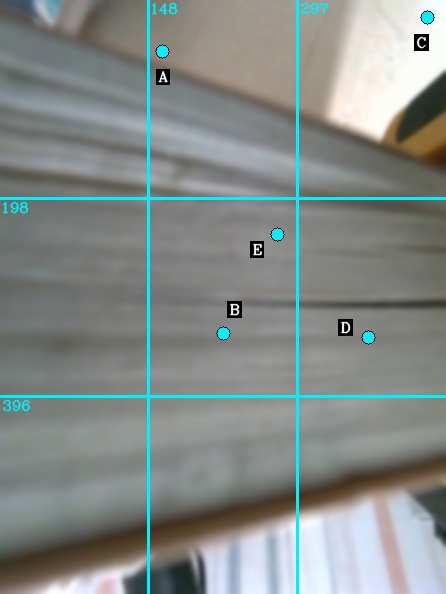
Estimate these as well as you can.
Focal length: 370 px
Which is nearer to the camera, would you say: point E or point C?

Point E

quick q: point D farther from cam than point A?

No

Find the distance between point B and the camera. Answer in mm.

~50 millimeters

